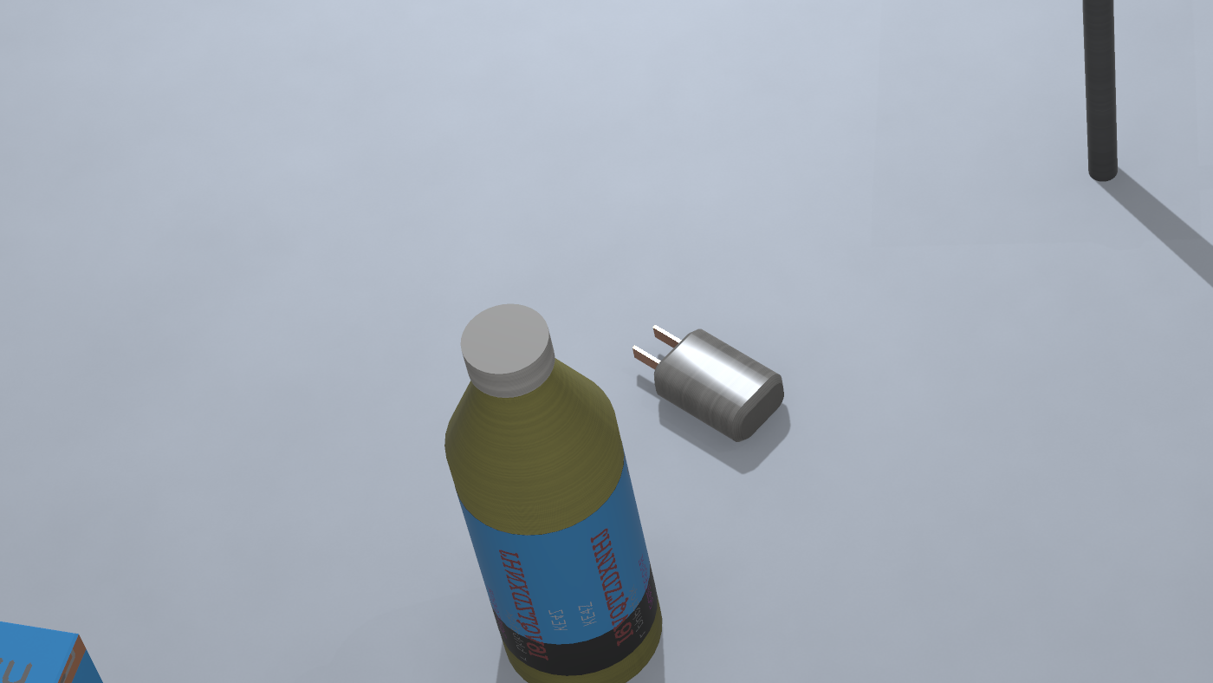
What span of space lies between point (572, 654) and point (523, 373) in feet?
0.48

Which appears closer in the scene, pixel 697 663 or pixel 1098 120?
pixel 697 663

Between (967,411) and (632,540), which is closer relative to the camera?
(632,540)

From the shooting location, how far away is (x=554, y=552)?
43.03 inches

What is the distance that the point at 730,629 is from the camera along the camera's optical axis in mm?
1175

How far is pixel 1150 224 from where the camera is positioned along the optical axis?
1.27 m

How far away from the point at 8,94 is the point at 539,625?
0.43 m

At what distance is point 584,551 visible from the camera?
3.602 ft

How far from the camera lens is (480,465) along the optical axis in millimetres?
1071

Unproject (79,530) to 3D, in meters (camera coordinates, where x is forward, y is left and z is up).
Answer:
(1.248, 0.210, -0.075)

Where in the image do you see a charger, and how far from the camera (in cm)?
(715,382), 122.4 cm

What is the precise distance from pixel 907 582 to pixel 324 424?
0.25 m

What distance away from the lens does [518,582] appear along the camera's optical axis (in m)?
1.11

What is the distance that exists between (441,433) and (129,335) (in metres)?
0.15

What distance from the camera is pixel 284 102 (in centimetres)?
138.1

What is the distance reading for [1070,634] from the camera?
1.15 metres

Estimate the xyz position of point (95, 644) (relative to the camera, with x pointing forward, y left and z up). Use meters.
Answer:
(1.212, 0.198, -0.117)

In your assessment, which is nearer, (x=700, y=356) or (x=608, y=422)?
(x=608, y=422)
